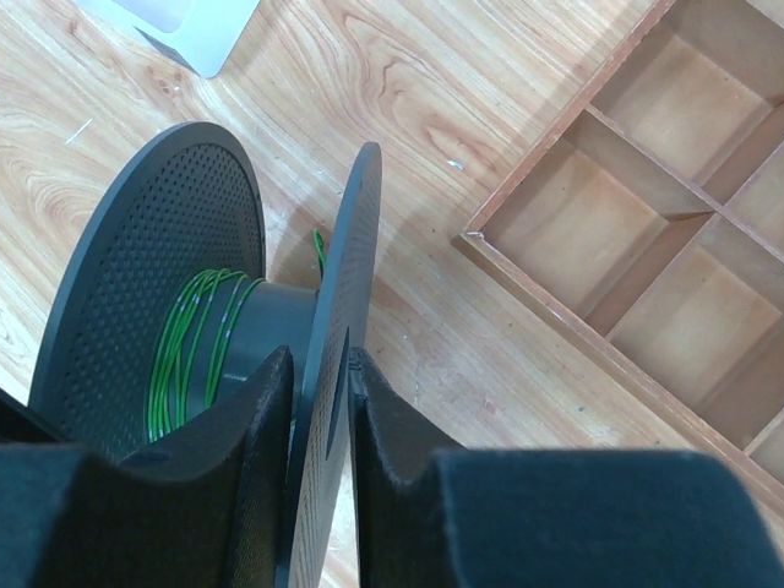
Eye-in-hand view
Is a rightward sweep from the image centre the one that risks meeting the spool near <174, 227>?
No
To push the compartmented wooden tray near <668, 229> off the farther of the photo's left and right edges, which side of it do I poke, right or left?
Right
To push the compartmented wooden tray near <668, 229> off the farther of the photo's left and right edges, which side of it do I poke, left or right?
Right
